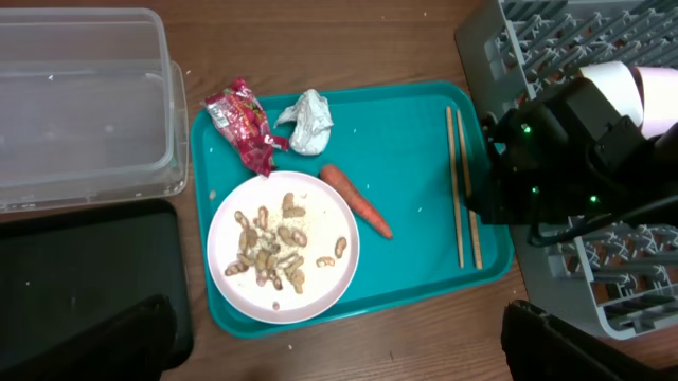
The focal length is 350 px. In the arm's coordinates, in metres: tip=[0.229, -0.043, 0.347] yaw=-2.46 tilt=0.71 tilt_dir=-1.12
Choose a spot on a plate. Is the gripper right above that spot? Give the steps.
Plate: pixel (328, 223)
Spot straight below the gripper: (285, 282)
Gap right in the image ≈ 0.053 m
Gap up in the image ≈ 0.076 m
Image right, in the arm's axes = (cos(yaw), sin(yaw)) = (cos(-2.46), sin(-2.46)) = (-0.777, -0.630)
Image up, in the arm's axes = (-sin(yaw), cos(yaw)) = (0.630, -0.777)
Move = gap right * image right + gap up * image up = 0.053 * (-0.777, -0.630) + 0.076 * (0.630, -0.777) = (0.007, -0.092) m
New position = tip + move = (0.229, -0.043) + (0.007, -0.092) = (0.236, -0.135) m
Distance to move = sqrt(0.007^2 + (-0.092)^2) = 0.092 m
Lined up (within 0.02 m)? 0.092 >= 0.02, so no
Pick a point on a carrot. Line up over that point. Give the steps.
Carrot: pixel (333, 176)
Spot straight below the gripper: (285, 282)
Gap right in the image ≈ 0.054 m
Gap up in the image ≈ 0.135 m
Image right, in the arm's axes = (cos(yaw), sin(yaw)) = (cos(-2.46), sin(-2.46)) = (-0.777, -0.630)
Image up, in the arm's axes = (-sin(yaw), cos(yaw)) = (0.630, -0.777)
Move = gap right * image right + gap up * image up = 0.054 * (-0.777, -0.630) + 0.135 * (0.630, -0.777) = (0.043, -0.139) m
New position = tip + move = (0.229, -0.043) + (0.043, -0.139) = (0.272, -0.182) m
Distance to move = sqrt(0.043^2 + (-0.139)^2) = 0.145 m
Lined up already (within 0.02 m)? 0.145 >= 0.02, so no
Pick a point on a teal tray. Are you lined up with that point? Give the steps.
Teal tray: pixel (389, 149)
Spot straight below the gripper: (285, 282)
Gap right in the image ≈ 0.140 m
Gap up in the image ≈ 0.187 m
Image right, in the arm's axes = (cos(yaw), sin(yaw)) = (cos(-2.46), sin(-2.46)) = (-0.777, -0.630)
Image up, in the arm's axes = (-sin(yaw), cos(yaw)) = (0.630, -0.777)
Move = gap right * image right + gap up * image up = 0.140 * (-0.777, -0.630) + 0.187 * (0.630, -0.777) = (0.009, -0.233) m
New position = tip + move = (0.229, -0.043) + (0.009, -0.233) = (0.238, -0.276) m
Distance to move = sqrt(0.009^2 + (-0.233)^2) = 0.233 m
Lined up (within 0.02 m)? 0.233 >= 0.02, so no
